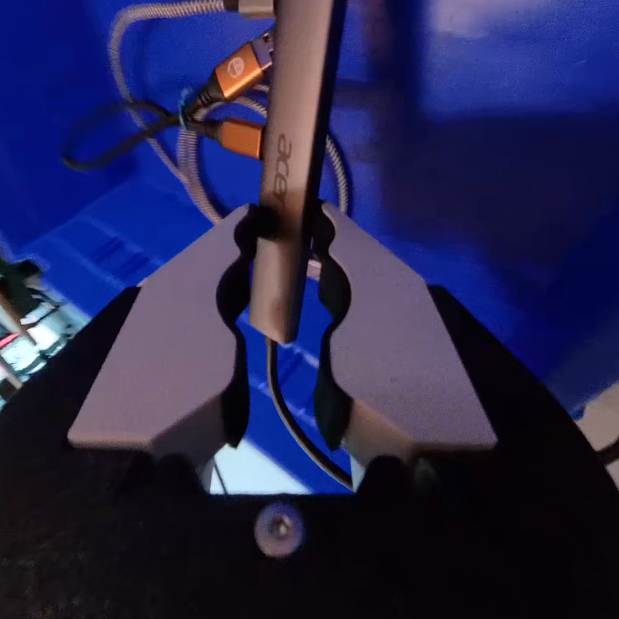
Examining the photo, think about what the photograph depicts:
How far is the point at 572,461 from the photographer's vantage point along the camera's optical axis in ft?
0.23

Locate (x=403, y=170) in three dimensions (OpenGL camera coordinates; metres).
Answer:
(0.039, 0.060, -0.167)

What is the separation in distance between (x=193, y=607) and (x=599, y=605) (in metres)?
0.05

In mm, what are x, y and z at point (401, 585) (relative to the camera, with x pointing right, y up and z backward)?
(10, -30, -51)

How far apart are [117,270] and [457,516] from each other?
0.767 feet

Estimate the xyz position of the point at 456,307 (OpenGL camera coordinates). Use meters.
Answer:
(0.032, 0.002, -0.094)

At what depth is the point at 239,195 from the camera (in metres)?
0.24

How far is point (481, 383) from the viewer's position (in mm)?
79

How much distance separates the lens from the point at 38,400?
0.228ft

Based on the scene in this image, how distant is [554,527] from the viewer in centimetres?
6.1

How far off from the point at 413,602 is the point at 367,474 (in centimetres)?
1.6

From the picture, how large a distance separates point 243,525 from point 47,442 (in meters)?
0.04

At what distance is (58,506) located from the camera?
0.190ft

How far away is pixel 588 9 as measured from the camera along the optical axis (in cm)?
10.3

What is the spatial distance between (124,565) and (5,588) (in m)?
0.01

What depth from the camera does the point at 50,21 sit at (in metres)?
0.18

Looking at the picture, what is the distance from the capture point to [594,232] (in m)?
0.14
